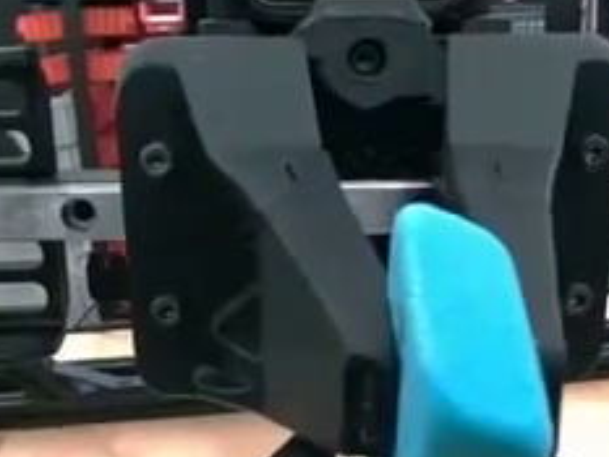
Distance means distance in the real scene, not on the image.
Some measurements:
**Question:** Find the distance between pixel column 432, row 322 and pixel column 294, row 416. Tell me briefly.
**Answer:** Somewhere around 1.2 inches.

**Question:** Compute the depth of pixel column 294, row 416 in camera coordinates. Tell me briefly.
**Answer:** The camera is 3.8 inches from pixel column 294, row 416.

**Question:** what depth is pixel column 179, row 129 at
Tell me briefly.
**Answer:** I'd say 5.2 inches.

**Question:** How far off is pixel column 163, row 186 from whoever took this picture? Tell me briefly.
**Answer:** It's about 5.3 inches away.

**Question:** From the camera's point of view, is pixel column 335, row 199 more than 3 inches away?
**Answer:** yes

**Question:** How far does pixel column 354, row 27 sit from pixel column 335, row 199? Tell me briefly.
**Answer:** Close to 2.1 inches.

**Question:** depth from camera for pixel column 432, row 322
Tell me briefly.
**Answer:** Close to 2.8 inches.

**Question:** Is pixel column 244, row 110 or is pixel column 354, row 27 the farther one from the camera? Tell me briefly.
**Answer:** Pixel column 354, row 27, it's more distant.

